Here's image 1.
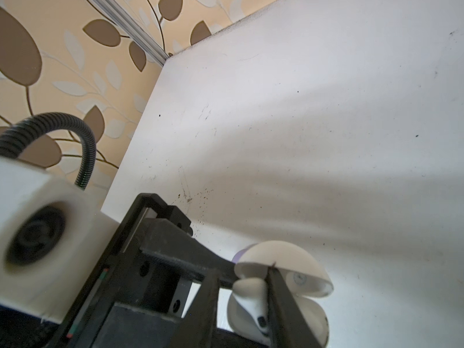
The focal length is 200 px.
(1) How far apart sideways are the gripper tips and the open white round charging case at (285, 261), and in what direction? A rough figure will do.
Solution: right 2cm
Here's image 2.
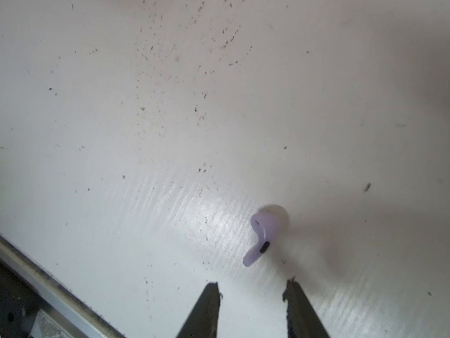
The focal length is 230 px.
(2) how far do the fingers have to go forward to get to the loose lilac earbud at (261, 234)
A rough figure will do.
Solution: about 3cm
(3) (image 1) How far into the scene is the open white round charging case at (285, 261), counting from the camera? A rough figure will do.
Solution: about 9cm
